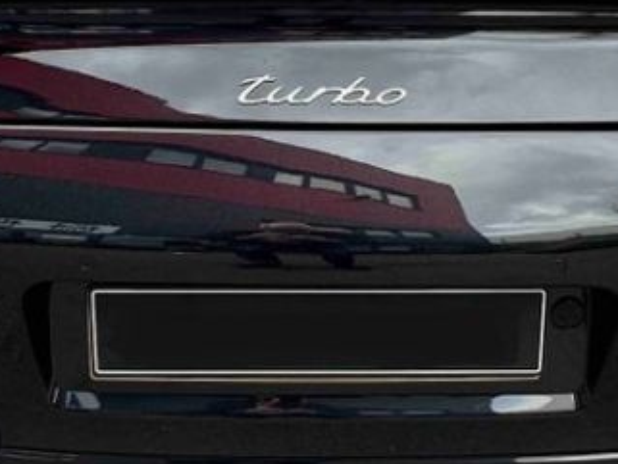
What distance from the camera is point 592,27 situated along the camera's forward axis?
1500 mm

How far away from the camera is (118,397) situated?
1.53 metres

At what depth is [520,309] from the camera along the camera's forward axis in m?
1.48

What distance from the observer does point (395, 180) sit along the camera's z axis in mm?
1425

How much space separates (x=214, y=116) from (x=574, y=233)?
522 millimetres

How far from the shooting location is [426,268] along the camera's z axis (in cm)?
143

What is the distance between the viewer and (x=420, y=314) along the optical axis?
1.47m

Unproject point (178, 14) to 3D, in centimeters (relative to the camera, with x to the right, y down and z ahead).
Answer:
(-19, -31, 147)

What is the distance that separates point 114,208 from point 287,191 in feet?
0.78

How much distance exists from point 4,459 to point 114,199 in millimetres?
462

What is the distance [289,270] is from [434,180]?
0.77 ft

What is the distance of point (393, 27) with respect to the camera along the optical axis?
4.86 ft

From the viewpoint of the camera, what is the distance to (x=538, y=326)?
1488mm

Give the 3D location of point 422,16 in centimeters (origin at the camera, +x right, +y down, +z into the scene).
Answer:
(16, -31, 149)

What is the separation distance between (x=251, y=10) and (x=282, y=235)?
0.33 m

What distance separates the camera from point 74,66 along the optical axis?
4.78 feet

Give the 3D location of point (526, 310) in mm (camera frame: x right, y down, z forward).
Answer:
(306, 110, 1477)

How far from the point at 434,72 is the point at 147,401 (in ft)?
2.07
